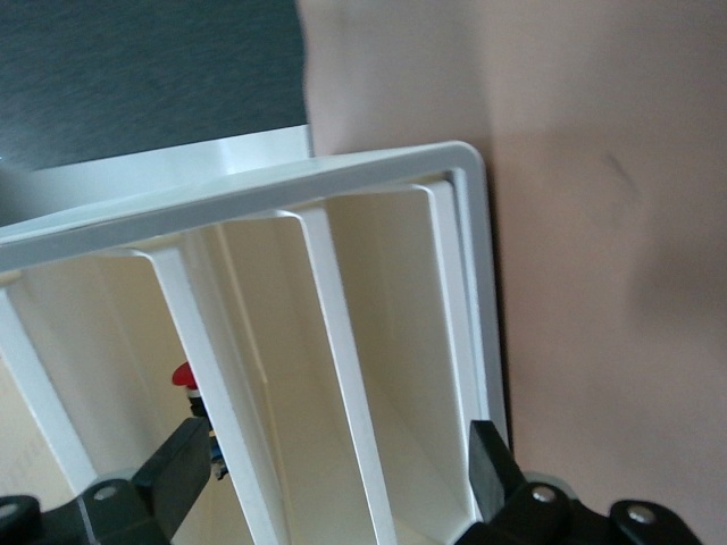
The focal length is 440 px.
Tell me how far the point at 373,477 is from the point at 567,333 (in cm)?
13.3

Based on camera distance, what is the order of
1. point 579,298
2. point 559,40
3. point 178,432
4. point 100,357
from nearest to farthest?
1. point 178,432
2. point 559,40
3. point 579,298
4. point 100,357

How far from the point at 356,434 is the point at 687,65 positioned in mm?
209

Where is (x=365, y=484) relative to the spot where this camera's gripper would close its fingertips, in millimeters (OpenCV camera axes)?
(9, 55, 83)

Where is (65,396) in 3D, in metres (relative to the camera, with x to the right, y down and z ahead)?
(-0.134, 0.053, 0.194)

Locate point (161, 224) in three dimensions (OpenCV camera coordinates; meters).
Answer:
(-0.082, -0.021, 0.175)

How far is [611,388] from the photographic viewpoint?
0.18 m

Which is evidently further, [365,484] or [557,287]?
[365,484]

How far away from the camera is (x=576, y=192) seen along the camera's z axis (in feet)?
0.56

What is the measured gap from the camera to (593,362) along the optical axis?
18.3 cm

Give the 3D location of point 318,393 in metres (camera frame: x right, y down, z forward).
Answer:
(-0.057, 0.137, 0.519)

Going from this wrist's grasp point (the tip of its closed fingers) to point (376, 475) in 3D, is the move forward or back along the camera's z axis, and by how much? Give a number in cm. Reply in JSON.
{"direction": "forward", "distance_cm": 8.2}

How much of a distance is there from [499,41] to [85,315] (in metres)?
0.25

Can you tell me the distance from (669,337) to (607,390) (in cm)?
4.3

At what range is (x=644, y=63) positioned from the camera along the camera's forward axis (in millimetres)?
130

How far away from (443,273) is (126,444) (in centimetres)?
19.9

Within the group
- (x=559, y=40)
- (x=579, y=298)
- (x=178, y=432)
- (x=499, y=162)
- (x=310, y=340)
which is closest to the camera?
(x=178, y=432)

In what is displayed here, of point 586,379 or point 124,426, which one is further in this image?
point 124,426

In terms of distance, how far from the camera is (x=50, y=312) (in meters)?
0.20

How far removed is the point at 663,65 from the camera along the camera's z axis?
0.12m

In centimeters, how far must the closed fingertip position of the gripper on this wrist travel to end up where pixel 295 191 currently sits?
10.3

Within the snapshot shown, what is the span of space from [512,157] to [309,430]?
357mm

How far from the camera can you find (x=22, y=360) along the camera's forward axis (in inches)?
7.10

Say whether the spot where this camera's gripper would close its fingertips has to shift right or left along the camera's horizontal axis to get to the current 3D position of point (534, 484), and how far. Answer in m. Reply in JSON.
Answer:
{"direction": "right", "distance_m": 0.052}

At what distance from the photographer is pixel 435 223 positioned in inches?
8.94

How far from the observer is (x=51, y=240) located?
0.540ft

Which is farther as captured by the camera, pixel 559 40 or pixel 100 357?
pixel 100 357
